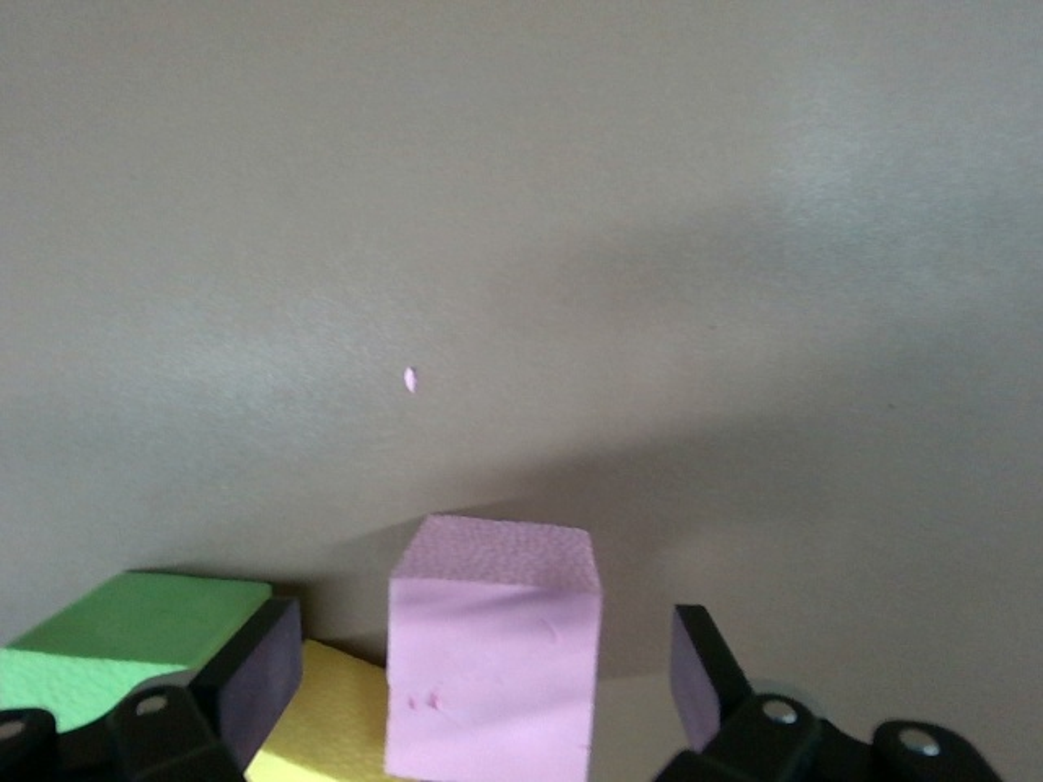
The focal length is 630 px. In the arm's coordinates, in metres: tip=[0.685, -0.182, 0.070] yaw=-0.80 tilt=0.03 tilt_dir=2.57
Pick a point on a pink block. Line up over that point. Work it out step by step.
Pink block: at (494, 598)
Where the gripper would land: (492, 611)
Gap right in the image ≈ 0.001 m
Gap up in the image ≈ 0.004 m
Image right, in the arm's axes = (cos(yaw), sin(yaw)) = (cos(-0.80), sin(-0.80)) = (0.697, -0.717)
Image up, in the arm's axes = (-sin(yaw), cos(yaw)) = (0.717, 0.697)
Move = gap right × image right + gap up × image up = 0.001 × (0.697, -0.717) + 0.004 × (0.717, 0.697) = (0.004, 0.002) m
New position = tip + move = (0.685, -0.182) + (0.004, 0.002) = (0.689, -0.180) m
Distance to move = √(0.004² + 0.002²) = 0.004 m
Lined up to begin with (within 0.02 m)? 0.004 < 0.02, so yes
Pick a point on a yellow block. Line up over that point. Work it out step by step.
Yellow block: at (328, 737)
Where the gripper would land: (492, 611)
Gap right in the image ≈ -0.057 m
Gap up in the image ≈ -0.052 m
Image right, in the arm's axes = (cos(yaw), sin(yaw)) = (cos(-0.80), sin(-0.80)) = (0.697, -0.717)
Image up, in the arm's axes = (-sin(yaw), cos(yaw)) = (0.717, 0.697)
Move = gap right × image right + gap up × image up = -0.057 × (0.697, -0.717) + (-0.052) × (0.717, 0.697) = (-0.077, 0.005) m
New position = tip + move = (0.685, -0.182) + (-0.077, 0.005) = (0.608, -0.177) m
Distance to move = √((-0.077)² + 0.005²) = 0.077 m
Lined up to begin with (within 0.02 m)? 0.077 ≥ 0.02, so no
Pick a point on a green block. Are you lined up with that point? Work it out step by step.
Green block: at (147, 626)
Where the gripper would land: (492, 611)
Gap right in the image ≈ -0.117 m
Gap up in the image ≈ -0.014 m
Image right, in the arm's axes = (cos(yaw), sin(yaw)) = (cos(-0.80), sin(-0.80)) = (0.697, -0.717)
Image up, in the arm's axes = (-sin(yaw), cos(yaw)) = (0.717, 0.697)
Move = gap right × image right + gap up × image up = -0.117 × (0.697, -0.717) + (-0.014) × (0.717, 0.697) = (-0.092, 0.074) m
New position = tip + move = (0.685, -0.182) + (-0.092, 0.074) = (0.593, -0.108) m
Distance to move = √((-0.092)² + 0.074²) = 0.118 m
Lined up (within 0.02 m)? 0.118 ≥ 0.02, so no
